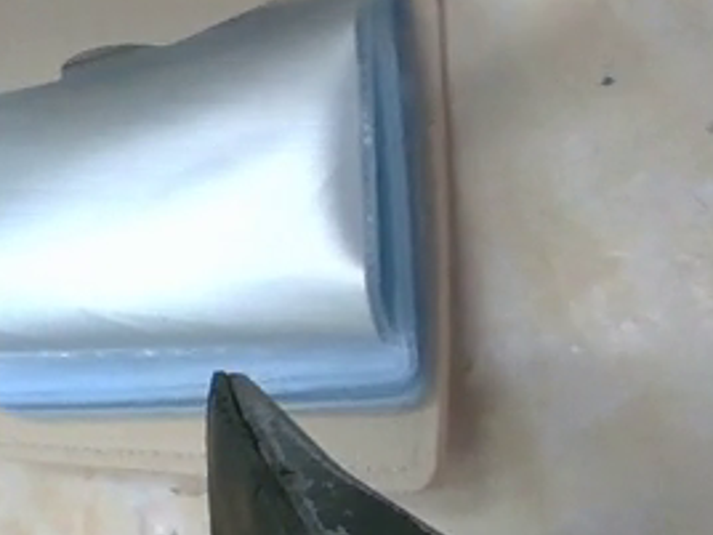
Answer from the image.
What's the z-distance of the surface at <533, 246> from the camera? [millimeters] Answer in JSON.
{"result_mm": 184}
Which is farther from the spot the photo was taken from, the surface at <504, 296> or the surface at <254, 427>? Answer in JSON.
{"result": "surface at <504, 296>"}
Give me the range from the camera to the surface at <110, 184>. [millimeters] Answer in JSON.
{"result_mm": 197}
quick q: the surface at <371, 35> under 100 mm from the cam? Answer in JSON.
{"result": false}
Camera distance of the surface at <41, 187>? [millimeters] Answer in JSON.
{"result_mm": 203}
